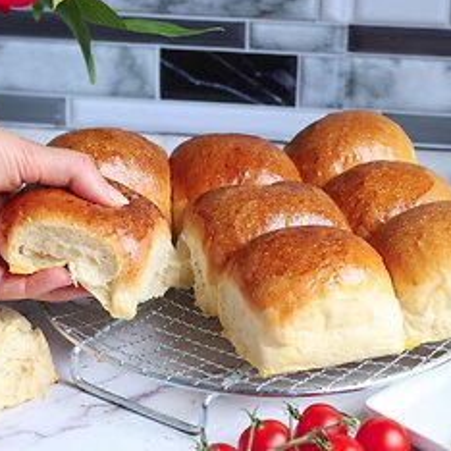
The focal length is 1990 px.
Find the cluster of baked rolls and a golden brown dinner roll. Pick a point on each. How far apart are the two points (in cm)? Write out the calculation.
Cluster of baked rolls: pixel (280, 241), depth: about 83.4 cm
Golden brown dinner roll: pixel (309, 301), depth: about 81.1 cm
Offset across the image: about 2.6 cm
Depth offset = 83.4 - 81.1 = 2.3 cm
Straight-line distance = sqrt(offset across the image^2 + depth offset^2) = sqrt(2.6^2 + 2.3^2) = 3.5 cm
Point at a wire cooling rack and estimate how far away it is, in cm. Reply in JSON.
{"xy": [212, 355], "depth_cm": 86.1}
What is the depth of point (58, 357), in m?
0.881
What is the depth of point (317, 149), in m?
0.957
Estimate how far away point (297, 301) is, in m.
0.810
